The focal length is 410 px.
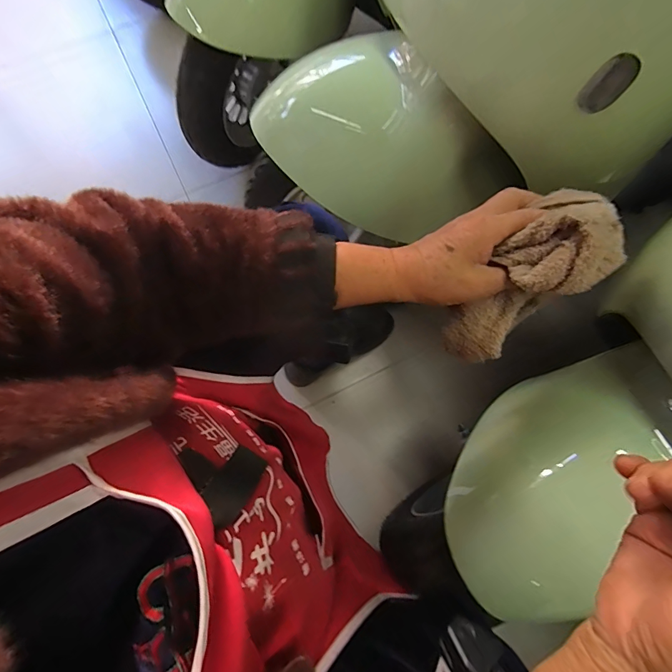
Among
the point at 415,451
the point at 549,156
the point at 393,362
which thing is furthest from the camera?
the point at 415,451

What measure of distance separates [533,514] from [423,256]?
27.5cm

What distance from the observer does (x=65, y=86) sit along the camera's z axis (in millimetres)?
1146

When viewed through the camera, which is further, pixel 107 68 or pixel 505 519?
pixel 107 68

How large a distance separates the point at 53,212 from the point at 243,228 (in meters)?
0.116

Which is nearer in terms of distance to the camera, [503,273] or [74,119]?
[503,273]

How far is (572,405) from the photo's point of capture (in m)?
0.409

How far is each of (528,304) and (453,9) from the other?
336 millimetres

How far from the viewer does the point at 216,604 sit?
212mm

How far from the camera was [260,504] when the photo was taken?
339mm

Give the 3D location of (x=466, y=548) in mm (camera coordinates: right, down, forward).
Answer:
(131, 215, 409)

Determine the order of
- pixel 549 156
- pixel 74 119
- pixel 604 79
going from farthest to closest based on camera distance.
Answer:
pixel 74 119
pixel 549 156
pixel 604 79

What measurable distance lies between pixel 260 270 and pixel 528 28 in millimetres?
388

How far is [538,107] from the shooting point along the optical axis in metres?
0.444

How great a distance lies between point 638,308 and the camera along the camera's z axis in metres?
0.365

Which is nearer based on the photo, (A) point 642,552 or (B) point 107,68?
(A) point 642,552

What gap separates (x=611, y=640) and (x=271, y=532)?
233mm

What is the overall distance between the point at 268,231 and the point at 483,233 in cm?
16.7

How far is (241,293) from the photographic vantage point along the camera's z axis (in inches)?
11.83

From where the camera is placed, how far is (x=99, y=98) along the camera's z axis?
1180 millimetres

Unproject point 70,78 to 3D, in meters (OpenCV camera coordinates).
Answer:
(-0.742, -0.721, 1.135)

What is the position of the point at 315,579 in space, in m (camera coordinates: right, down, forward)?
(-0.019, 0.224, 0.372)

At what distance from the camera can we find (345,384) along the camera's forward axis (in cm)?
85.2
